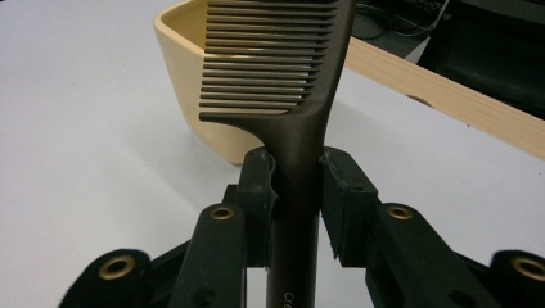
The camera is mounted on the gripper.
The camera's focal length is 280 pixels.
Distance, the dark brown plastic comb at (302, 96) to the spot at pixel (30, 207)?
A) 101.8 cm
B) 50.5 cm
C) 12.5 cm
D) 25.1 cm
=> D
What's the range from the camera to the dark brown plastic comb at (302, 96)?
A) 41.7 cm
B) 13.9 cm
C) 8.0 cm
D) 24.1 cm
=> C
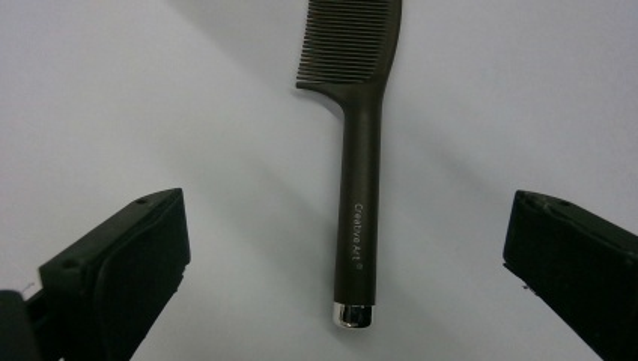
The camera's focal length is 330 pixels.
Distance, the spot at pixel (214, 325) to the black comb at (360, 158)?
A) 4.6 cm
B) 10.3 cm
C) 6.9 cm
D) 3.1 cm
=> B
What's the range from the camera to the black comb at (360, 158)?
A) 29.4 cm
B) 15.1 cm
C) 57.2 cm
D) 111.3 cm
=> B
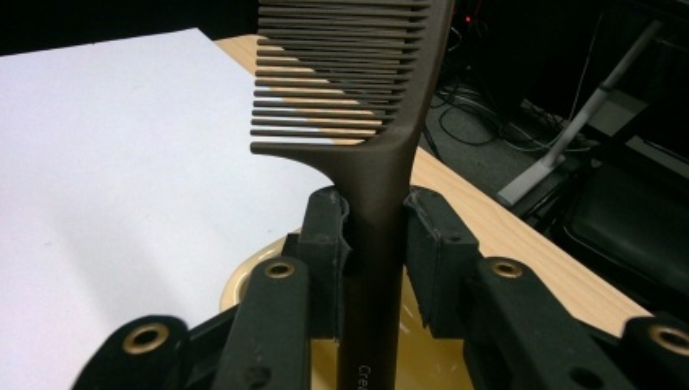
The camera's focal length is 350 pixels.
Distance, the spot at pixel (498, 21) to the spot at pixel (205, 95)?
A) 152.3 cm
B) 21.9 cm
C) 79.8 cm
D) 41.8 cm
=> A
What's the range from the camera to the spot at pixel (142, 236)?
A) 2.4 cm
B) 5.1 cm
C) 23.7 cm
D) 11.0 cm
=> C
